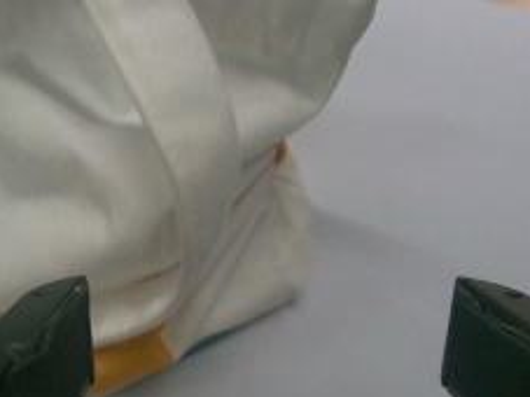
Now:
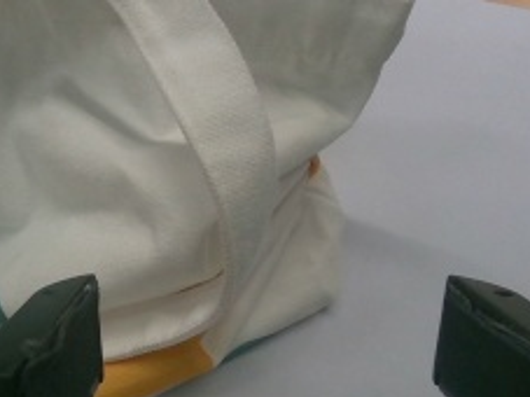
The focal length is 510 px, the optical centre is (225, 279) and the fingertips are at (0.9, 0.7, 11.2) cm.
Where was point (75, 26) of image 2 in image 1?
[29, 1]
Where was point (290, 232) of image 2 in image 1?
[256, 221]
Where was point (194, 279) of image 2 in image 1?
[152, 268]
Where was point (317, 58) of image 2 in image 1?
[284, 39]
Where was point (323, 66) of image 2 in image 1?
[290, 48]
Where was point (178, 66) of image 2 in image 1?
[135, 40]
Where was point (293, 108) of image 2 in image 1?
[258, 91]
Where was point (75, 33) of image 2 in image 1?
[29, 6]
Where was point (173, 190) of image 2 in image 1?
[130, 174]
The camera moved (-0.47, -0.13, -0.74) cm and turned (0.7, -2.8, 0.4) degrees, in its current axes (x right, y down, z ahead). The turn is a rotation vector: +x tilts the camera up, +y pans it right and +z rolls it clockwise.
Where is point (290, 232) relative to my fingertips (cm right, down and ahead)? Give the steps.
In image 1: (256, 221)
Lens distortion: small
Corrected for the turn = (256, 221) rotated by (-0.7, 2.8, -0.4) degrees = (281, 227)
Disparity in x = 281 - 290 = -9 px, too small to triangulate
Estimated depth ≈ 21.7 cm
Right of the camera = (x - centre x) × depth / focal length = (290 - 225) × 21.7 / 510 = 2.8 cm
Down from the camera = (y - centre y) × depth / focal length = (232 - 279) × 21.7 / 510 = -2.0 cm
Offset = (right, down, depth) - fingertips = (2.8, -2.0, 21.7) - (0.9, 0.7, 11.2) = (1.9, -2.7, 10.5) cm
Between the fingers? no
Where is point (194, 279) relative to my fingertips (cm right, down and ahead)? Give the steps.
In image 1: (152, 268)
Lens distortion: small
Corrected for the turn = (152, 268) rotated by (-0.7, 2.8, -0.4) degrees = (177, 275)
Disparity in x = 177 - 194 = -17 px
Pixels from centre = 177 - 225 = -48 px
Depth = (focal length × move right - pixels from centre × move ahead) / disparity = (510 × (-0.47) - (-48) × (-0.74)) / (-17) = (-239.7 - 35.52) / (-17) = -275.22 / (-17) = 16.2 cm
Right of the camera = (x - centre x) × depth / focal length = (194 - 225) × 16.2 / 510 = -1.0 cm
Down from the camera = (y - centre y) × depth / focal length = (279 - 279) × 16.2 / 510 = 0.0 cm
Offset = (right, down, depth) - fingertips = (-1.0, 0.0, 16.2) - (0.9, 0.7, 11.2) = (-1.9, -0.7, 5.0) cm
Between the fingers? no
